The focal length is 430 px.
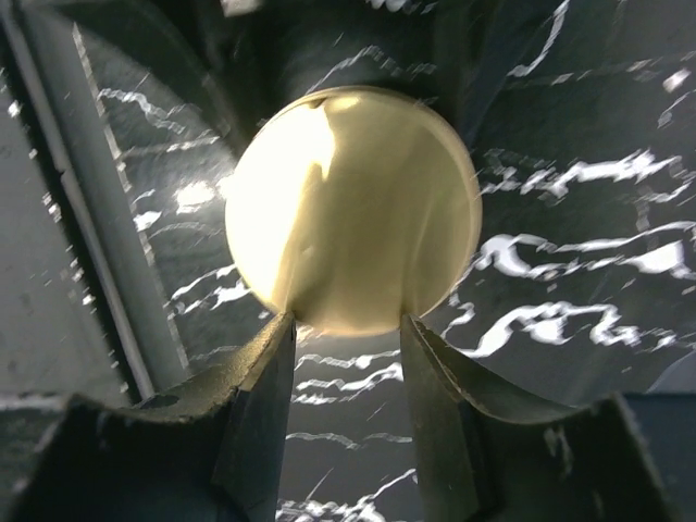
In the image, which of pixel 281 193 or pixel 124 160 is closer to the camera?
pixel 281 193

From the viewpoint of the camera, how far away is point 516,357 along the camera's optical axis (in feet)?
0.742

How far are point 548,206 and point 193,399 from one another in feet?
0.593

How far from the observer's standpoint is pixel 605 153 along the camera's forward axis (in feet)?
0.625

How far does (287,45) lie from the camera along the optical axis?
0.186 metres

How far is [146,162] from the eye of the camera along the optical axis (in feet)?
0.681

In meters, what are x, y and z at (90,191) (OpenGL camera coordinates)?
(-0.135, 0.038, -0.218)

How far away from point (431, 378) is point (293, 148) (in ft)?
0.265

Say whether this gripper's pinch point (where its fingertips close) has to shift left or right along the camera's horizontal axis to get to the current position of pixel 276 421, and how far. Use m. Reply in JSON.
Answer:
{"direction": "left", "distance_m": 0.018}

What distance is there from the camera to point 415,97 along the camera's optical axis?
0.189 metres

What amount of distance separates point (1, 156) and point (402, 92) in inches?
7.85

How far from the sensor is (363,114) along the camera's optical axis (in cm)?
12.8

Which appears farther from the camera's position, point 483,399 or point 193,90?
point 193,90

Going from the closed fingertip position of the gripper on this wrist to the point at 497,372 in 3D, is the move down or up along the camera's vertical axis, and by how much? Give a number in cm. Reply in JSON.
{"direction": "down", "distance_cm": 3.8}

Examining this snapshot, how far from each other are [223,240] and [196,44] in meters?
0.115

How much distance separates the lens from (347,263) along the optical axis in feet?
0.467

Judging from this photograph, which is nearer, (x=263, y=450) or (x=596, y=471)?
(x=596, y=471)

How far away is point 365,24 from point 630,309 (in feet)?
0.612

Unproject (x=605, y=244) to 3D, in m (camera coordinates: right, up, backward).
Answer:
(0.122, 0.010, -0.203)

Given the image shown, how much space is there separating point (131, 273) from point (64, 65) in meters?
0.105

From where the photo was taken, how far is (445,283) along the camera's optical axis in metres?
0.144

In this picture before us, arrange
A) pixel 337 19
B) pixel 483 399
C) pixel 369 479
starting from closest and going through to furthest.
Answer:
pixel 483 399 → pixel 337 19 → pixel 369 479

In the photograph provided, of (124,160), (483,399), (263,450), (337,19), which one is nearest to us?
(483,399)

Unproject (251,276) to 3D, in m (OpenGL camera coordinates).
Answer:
(-0.035, -0.004, -0.147)

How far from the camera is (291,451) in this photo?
25.8 cm

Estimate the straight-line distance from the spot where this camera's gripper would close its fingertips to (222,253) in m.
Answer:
0.100

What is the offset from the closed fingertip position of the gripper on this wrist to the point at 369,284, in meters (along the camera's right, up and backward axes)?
(0.007, 0.013, 0.005)
